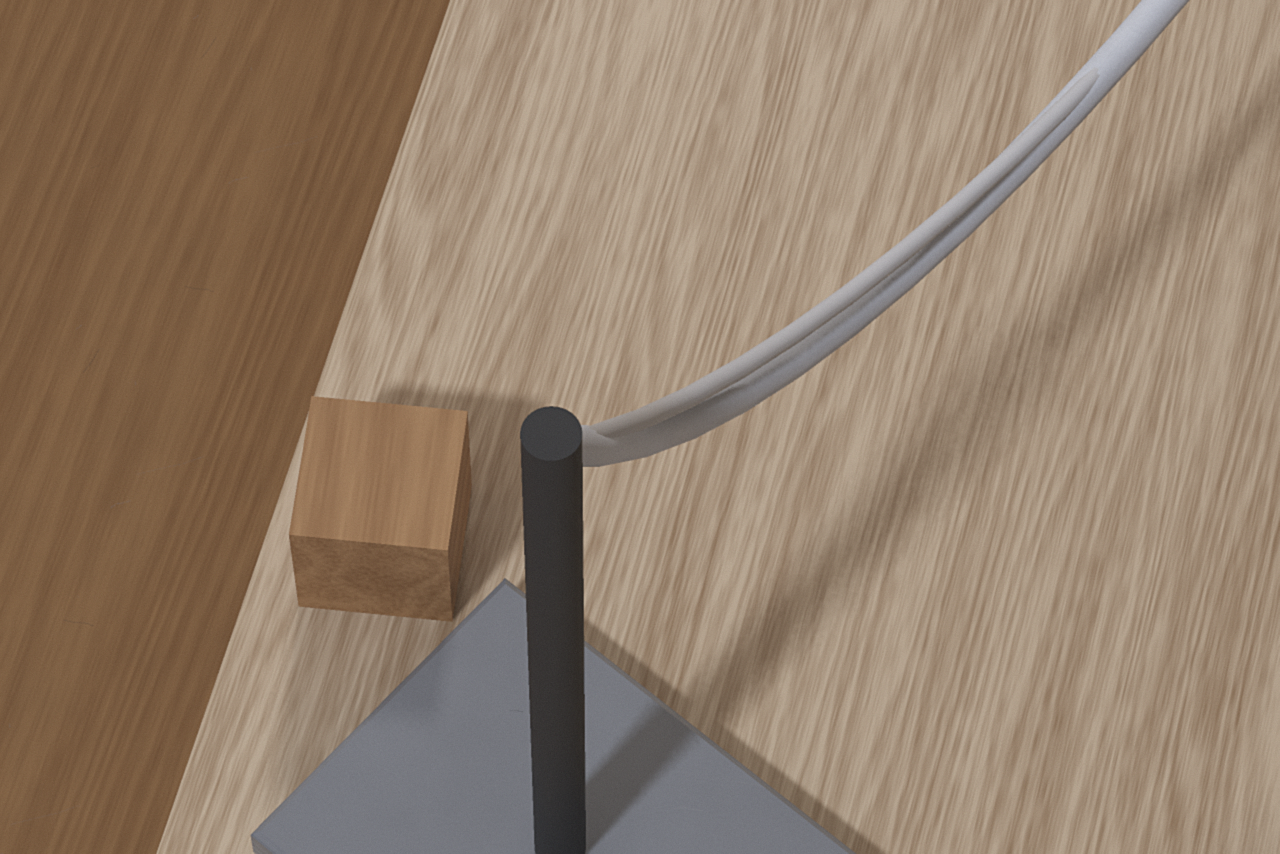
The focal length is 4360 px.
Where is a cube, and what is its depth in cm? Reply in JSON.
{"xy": [381, 508], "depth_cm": 112.4}
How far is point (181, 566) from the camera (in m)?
2.068
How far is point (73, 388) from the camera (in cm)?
211.5
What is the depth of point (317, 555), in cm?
112.9
